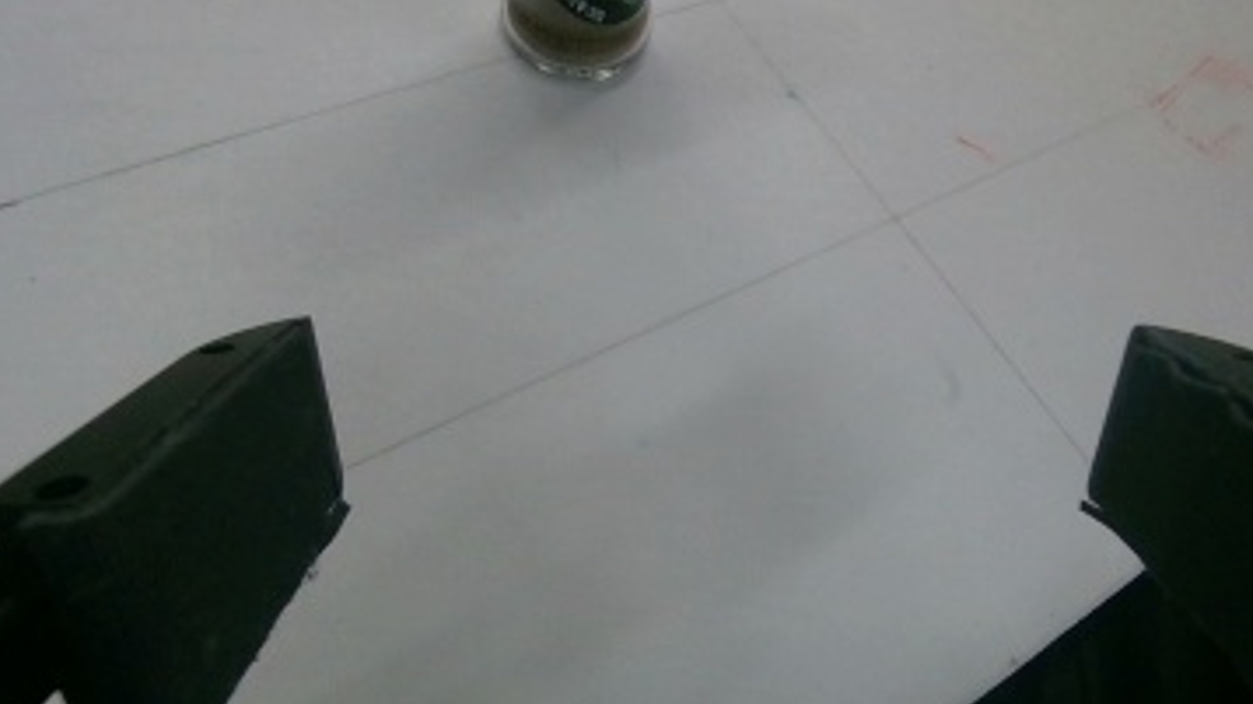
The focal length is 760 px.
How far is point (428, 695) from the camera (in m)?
0.142
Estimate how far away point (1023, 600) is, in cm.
17.0
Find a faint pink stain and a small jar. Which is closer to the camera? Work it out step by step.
Faint pink stain: at (1212, 99), depth ~ 25.3 cm
Small jar: at (579, 36), depth ~ 20.0 cm
Depths: 20.0 < 25.3
Closer to the camera: small jar
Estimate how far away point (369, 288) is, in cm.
17.4
